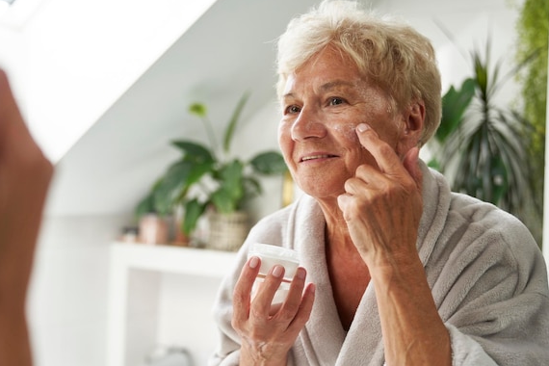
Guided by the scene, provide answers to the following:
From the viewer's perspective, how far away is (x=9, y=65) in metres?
2.19

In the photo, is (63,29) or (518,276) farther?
(63,29)

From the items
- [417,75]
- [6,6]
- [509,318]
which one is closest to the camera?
[509,318]

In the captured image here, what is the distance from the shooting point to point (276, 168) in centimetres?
254

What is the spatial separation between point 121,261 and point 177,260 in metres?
0.30

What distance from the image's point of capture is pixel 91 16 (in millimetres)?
2234

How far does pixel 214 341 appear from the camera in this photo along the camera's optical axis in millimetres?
2908

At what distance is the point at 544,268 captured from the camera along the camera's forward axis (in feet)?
3.77

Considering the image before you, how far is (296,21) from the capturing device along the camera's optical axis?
1311 mm

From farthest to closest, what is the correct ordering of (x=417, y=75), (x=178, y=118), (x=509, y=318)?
(x=178, y=118)
(x=417, y=75)
(x=509, y=318)

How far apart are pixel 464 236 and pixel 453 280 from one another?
96mm

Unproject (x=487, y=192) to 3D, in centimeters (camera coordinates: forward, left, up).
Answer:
(223, -78, -3)

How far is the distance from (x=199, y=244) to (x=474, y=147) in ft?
4.09

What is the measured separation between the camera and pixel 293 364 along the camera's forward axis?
4.29 ft

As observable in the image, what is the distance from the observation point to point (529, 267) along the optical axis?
1130 millimetres

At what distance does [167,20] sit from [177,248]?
38.7 inches

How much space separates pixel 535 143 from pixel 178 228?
5.22 ft

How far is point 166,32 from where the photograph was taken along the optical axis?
219 cm

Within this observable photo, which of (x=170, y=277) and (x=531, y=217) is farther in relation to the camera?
(x=170, y=277)

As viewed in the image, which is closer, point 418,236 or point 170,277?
point 418,236

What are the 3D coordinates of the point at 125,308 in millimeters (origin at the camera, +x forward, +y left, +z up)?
(2795, 679, -573)

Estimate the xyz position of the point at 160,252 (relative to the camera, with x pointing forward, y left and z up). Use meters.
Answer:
(2.68, 0.50, -0.31)

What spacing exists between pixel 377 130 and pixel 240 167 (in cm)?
135
